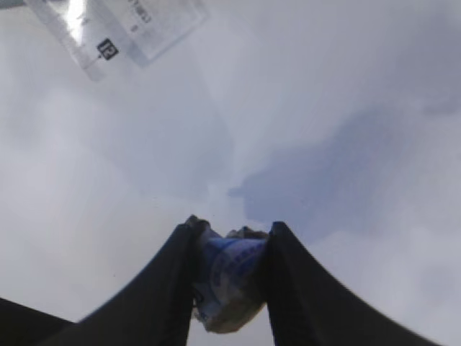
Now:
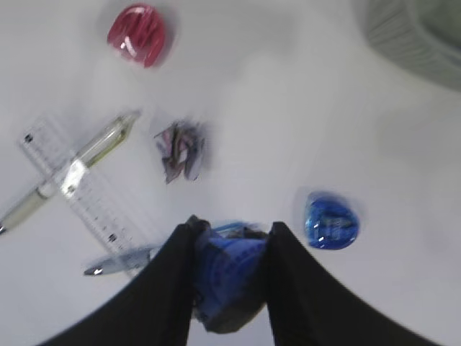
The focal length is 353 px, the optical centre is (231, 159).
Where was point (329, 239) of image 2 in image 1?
out of view
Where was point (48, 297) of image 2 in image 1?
out of view
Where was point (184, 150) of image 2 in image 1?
out of view
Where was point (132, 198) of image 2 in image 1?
out of view
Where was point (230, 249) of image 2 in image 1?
moved
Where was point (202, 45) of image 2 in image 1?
out of view
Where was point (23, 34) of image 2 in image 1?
out of view
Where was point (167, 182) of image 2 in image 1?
out of view
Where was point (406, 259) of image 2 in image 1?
out of view
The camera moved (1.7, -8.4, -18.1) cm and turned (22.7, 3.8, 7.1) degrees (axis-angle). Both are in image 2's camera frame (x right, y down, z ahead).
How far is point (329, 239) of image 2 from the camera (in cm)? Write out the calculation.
In image 1: out of view, so can't triangulate
Depth ≈ 28.7 cm
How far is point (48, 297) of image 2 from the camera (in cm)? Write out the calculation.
In image 1: out of view, so can't triangulate
Depth ≈ 30.0 cm
